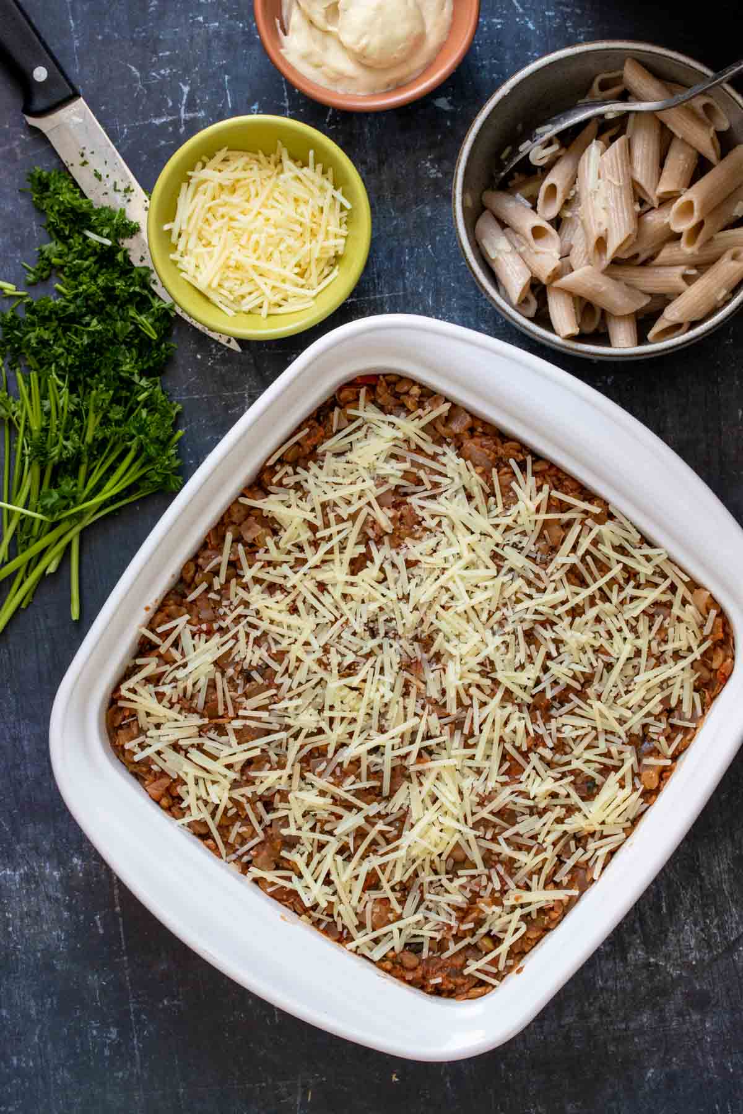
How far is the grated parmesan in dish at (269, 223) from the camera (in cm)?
94.7
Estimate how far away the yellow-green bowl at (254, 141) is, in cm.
94.6
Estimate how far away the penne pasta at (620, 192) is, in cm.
92.1
